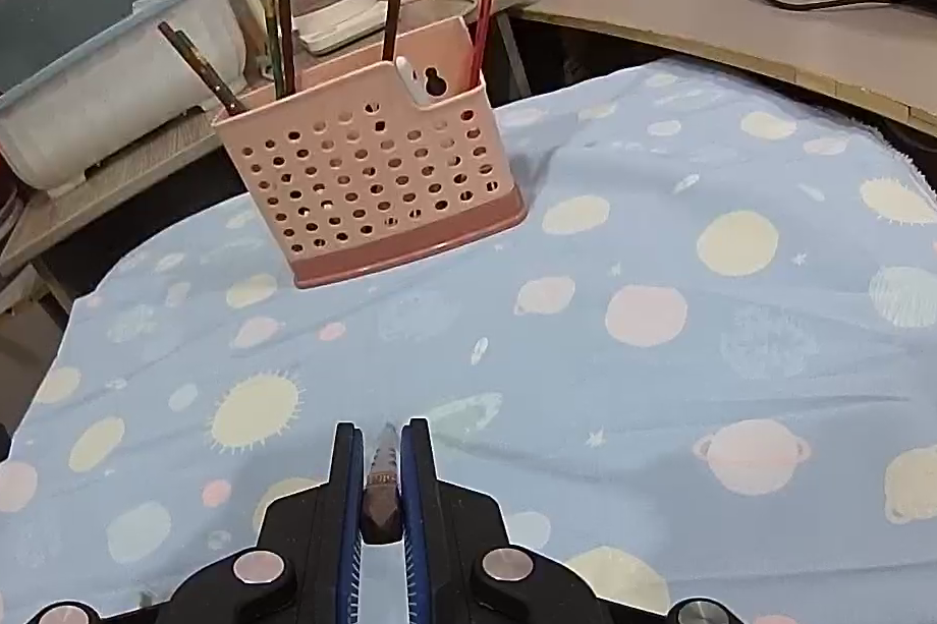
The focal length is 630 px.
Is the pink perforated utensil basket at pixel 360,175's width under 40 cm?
Yep

